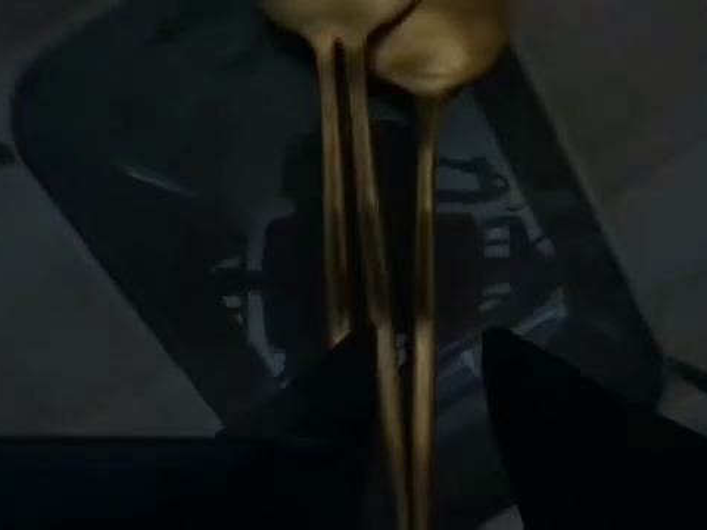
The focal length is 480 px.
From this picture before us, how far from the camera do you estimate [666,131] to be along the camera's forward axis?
0.12m

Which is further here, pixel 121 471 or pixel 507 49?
pixel 507 49

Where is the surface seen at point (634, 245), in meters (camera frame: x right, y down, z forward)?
(0.080, -0.006, 0.129)

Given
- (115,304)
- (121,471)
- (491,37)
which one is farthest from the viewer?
(115,304)

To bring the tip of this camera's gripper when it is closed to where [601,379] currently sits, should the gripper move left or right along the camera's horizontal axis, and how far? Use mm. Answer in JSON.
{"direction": "right", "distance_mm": 55}

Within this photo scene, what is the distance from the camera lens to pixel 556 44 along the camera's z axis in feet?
0.39

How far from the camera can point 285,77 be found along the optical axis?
11.8cm

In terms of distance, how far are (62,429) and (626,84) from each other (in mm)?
178

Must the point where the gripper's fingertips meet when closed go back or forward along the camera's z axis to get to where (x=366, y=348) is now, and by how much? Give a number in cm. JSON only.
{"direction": "back", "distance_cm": 1.8}

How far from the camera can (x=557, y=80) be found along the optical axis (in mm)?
121

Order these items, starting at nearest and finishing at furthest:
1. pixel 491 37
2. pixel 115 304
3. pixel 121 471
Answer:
pixel 121 471, pixel 491 37, pixel 115 304

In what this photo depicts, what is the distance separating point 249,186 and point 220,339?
0.04 m

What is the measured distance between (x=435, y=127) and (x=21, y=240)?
106mm

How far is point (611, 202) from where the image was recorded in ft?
0.42

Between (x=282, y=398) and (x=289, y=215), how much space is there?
0.06 m

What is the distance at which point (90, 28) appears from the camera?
115mm

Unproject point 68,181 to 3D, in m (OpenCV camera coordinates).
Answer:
(-0.069, -0.020, 0.122)

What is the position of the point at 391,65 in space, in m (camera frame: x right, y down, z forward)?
(0.008, -0.044, 0.104)

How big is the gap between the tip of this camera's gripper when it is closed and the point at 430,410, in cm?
2.4

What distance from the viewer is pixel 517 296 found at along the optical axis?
131 mm

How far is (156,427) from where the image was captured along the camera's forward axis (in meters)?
0.13

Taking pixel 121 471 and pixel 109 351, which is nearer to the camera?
pixel 121 471

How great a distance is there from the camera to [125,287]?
12.7cm

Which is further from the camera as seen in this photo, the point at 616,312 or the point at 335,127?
the point at 616,312

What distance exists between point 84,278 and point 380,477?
0.10 m

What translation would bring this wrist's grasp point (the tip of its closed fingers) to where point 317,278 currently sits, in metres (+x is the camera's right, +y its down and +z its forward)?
(-0.029, -0.016, 0.020)

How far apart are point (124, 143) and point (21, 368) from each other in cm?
6.6
